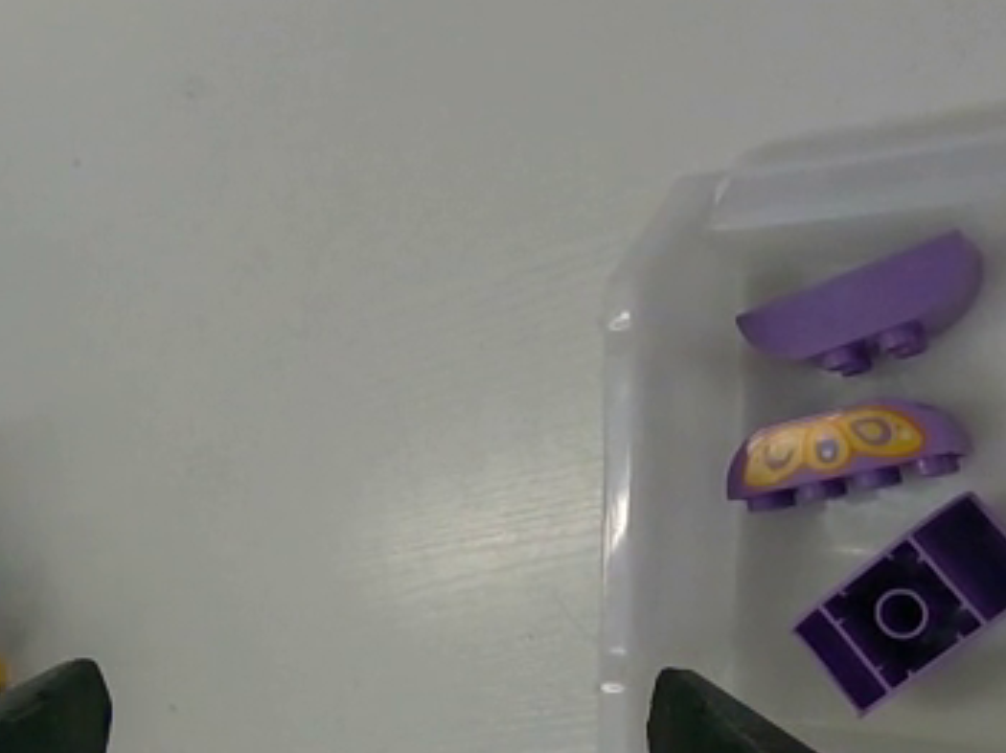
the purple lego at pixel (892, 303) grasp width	2.4 cm
